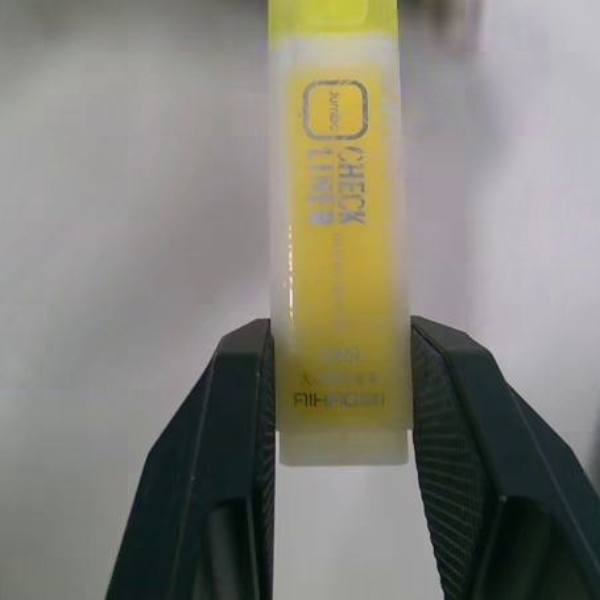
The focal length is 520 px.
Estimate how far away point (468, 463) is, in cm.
6.3
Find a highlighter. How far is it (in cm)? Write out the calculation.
Location: (336, 219)
Opposite edges: (271, 218), (403, 213)
Span in the image = √((403 - 271)² + (218 - 213)²) = 132 px
Real span ≈ 2.3 cm
Depth = focal length · real span / span in the image = 520 · 2.3 / 132 = 9.1 cm
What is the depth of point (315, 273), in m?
0.09
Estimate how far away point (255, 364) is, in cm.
7.5
